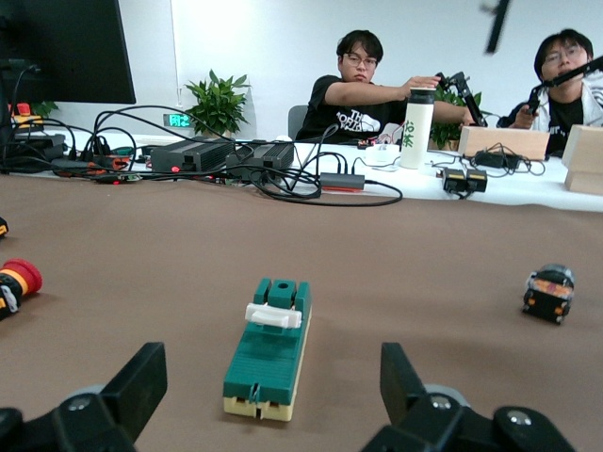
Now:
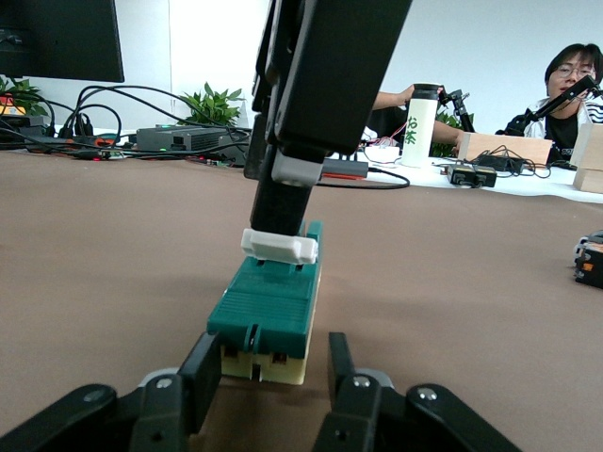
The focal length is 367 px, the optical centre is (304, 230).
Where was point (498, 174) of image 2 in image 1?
[494, 174]
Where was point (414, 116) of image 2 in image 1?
[411, 120]
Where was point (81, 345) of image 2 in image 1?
hidden
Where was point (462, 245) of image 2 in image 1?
[435, 274]
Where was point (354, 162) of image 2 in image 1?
[352, 175]
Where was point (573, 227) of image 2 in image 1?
[543, 245]
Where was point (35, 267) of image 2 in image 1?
[89, 319]
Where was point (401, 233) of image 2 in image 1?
[385, 262]
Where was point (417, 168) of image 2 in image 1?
[415, 169]
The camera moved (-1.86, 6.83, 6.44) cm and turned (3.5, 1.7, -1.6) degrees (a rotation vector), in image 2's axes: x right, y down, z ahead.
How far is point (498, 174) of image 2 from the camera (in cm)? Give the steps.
In image 1: (494, 174)
Lens distortion: small
Without the rotation = (494, 174) rotated by (-3.5, -1.7, 1.6) degrees = (480, 202)
Parallax in y = 202 - 174 = 28 px
Pixels from centre = 202 - 230 = -28 px
Depth = (focal length × move down - pixels from centre × move ahead) / parallax = (367 × 6.83 - (-28) × 6.44) / 28 = (2506.61 - (-180.32)) / 28 = 2686.93 / 28 = 96.0 cm
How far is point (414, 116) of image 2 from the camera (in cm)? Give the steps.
In image 1: (411, 120)
Lens distortion: small
Without the rotation = (411, 120) rotated by (-3.5, -1.7, 1.6) degrees = (400, 148)
Parallax in y = 148 - 116 = 32 px
Pixels from centre = 148 - 230 = -82 px
Depth = (focal length × move down - pixels from centre × move ahead) / parallax = (367 × 6.83 - (-82) × 6.44) / 32 = (2506.61 - (-528.08)) / 32 = 3034.69 / 32 = 94.8 cm
